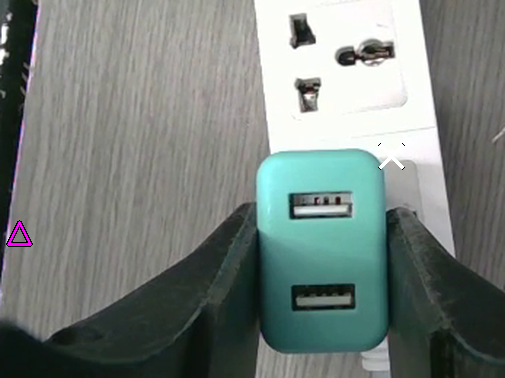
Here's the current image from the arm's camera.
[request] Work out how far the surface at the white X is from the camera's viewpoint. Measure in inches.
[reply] 7.0
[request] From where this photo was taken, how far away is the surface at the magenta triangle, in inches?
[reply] 10.0
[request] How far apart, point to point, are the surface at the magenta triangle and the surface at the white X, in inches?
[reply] 5.9
